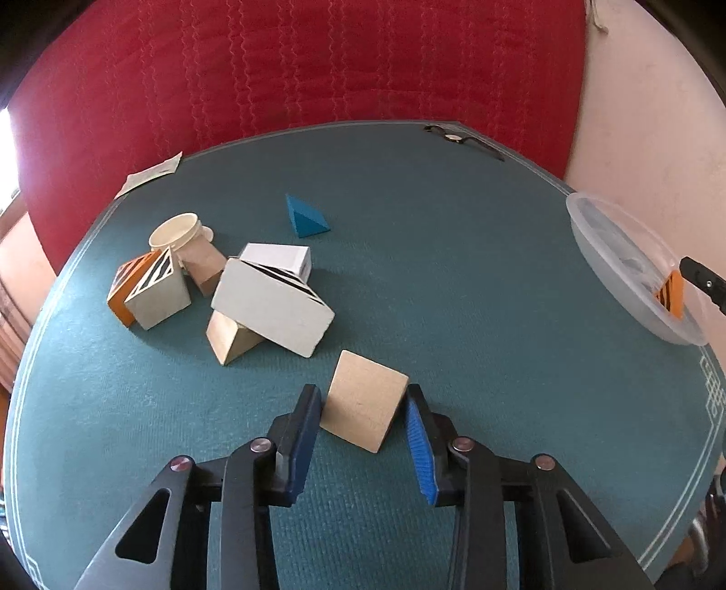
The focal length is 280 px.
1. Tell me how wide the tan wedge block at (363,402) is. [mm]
I'd say 30 millimeters.
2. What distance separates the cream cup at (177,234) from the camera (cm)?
About 19.8 centimeters from the camera.
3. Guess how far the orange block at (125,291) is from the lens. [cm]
Its depth is about 14.3 centimeters.
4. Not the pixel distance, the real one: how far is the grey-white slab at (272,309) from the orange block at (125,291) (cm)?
It comes to 12.5 centimeters.
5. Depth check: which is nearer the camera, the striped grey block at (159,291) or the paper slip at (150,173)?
Closer: the striped grey block
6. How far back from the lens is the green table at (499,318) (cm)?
It's roughly 16.3 centimeters from the lens.
